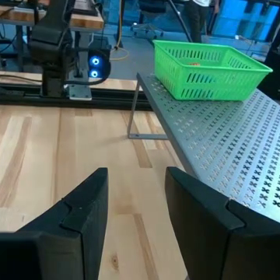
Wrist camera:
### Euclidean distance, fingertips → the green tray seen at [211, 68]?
approx 11.2in

